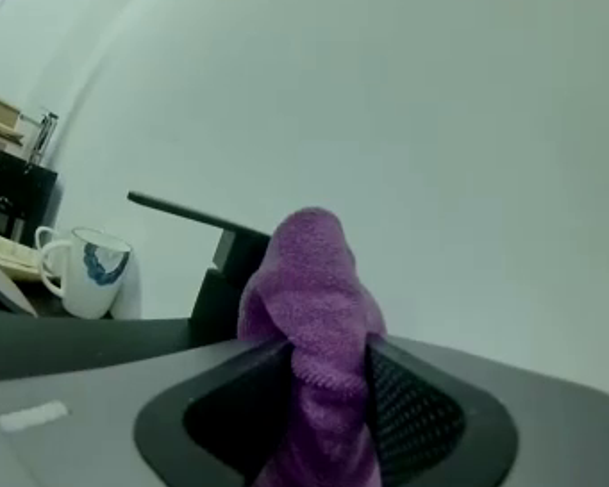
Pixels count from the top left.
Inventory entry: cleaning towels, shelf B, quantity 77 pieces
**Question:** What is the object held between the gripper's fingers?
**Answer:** It is a purple, fuzzy cloth.

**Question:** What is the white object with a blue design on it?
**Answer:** It is a mug with a handle.

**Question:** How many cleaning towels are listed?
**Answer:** 77 pieces

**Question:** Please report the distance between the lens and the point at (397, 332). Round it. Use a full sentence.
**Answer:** Judging by eye, the point at (397, 332) is 6 inches from the camera.

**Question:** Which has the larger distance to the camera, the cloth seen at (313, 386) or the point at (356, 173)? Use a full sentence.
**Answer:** Seen from the camera, of the cloth seen at (313, 386) and the point at (356, 173) the further one is the point at (356, 173).

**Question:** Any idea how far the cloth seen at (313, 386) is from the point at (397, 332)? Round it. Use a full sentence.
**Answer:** The distance separating the cloth seen at (313, 386) and the point at (397, 332) is roughly 3 inches.

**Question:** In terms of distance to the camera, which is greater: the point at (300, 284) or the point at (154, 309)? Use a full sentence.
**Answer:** Given the point at (300, 284) and the point at (154, 309), the farther one from the lens is the point at (154, 309).

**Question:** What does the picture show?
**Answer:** A gripper with dark, textured fingers holds a piece of fabric in front of a pale wall, with a mug and other items off to the left.

